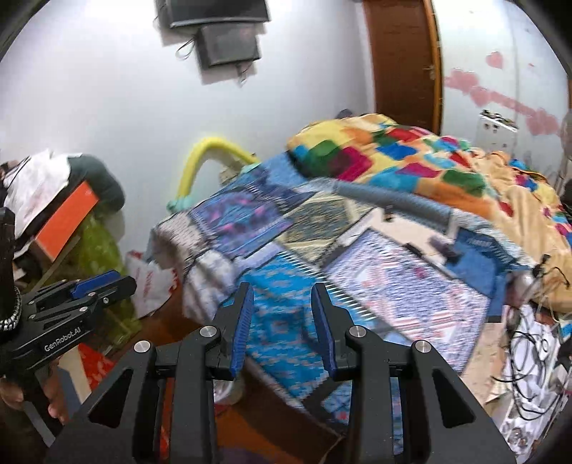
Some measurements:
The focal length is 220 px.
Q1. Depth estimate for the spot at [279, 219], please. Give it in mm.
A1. ~552 mm.

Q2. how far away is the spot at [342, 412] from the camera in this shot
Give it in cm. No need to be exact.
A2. ~26 cm.

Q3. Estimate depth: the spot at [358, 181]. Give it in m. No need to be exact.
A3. ~0.67 m.

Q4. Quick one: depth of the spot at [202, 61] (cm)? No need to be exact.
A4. ~88 cm.

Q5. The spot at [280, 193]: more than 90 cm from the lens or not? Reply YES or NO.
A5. NO.

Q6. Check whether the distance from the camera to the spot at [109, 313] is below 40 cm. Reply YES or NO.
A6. NO.

